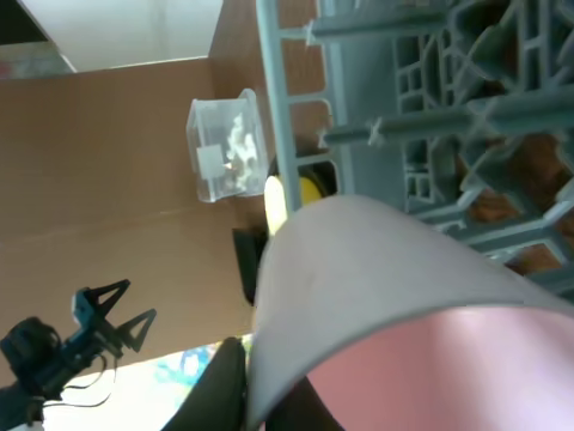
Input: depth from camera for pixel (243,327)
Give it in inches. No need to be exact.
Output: 43 in.
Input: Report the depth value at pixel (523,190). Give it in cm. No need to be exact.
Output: It's about 20 cm away.
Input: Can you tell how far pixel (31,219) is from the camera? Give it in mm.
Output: It's 907 mm away.
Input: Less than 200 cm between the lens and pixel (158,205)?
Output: Yes
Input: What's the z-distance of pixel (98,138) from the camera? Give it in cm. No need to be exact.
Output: Somewhere near 95 cm.
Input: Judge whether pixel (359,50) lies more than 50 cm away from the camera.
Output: No
